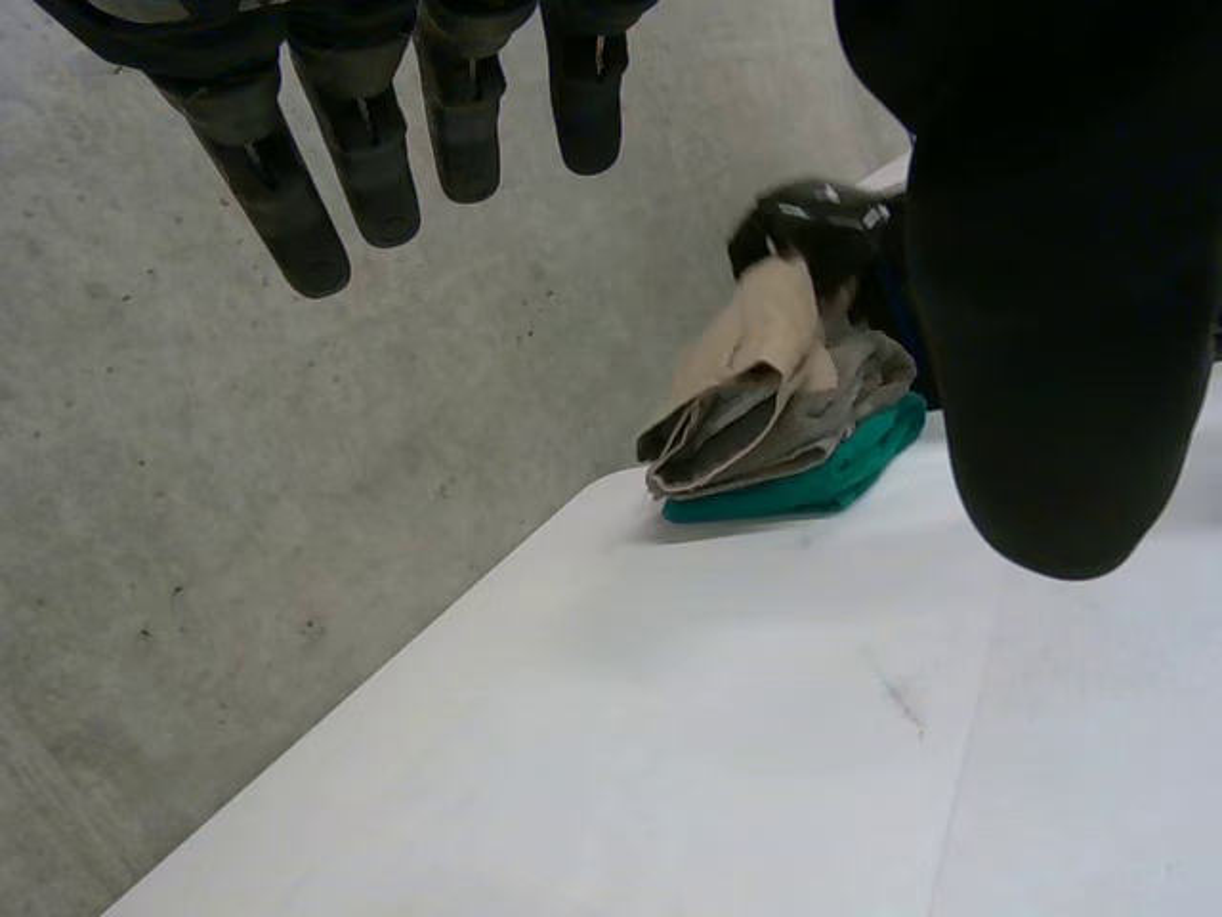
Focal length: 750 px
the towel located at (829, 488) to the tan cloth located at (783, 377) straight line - 101 millimetres.
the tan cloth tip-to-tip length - 237 millimetres.
